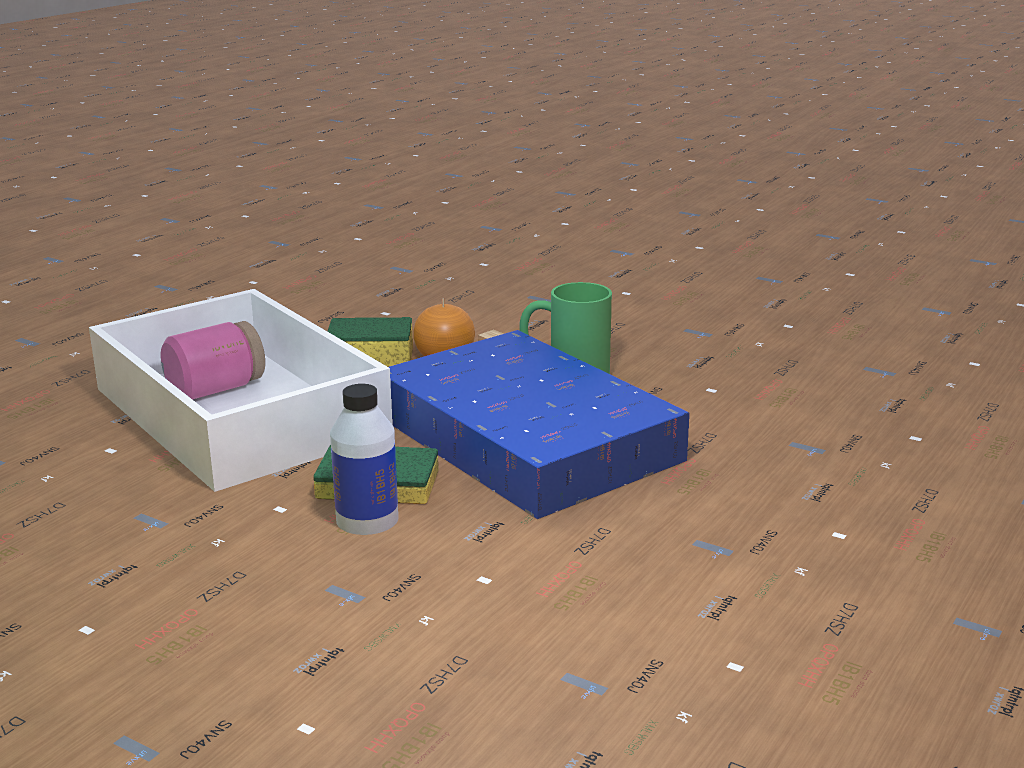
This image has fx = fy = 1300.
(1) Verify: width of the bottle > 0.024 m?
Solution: yes
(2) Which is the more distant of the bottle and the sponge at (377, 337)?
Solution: sponge
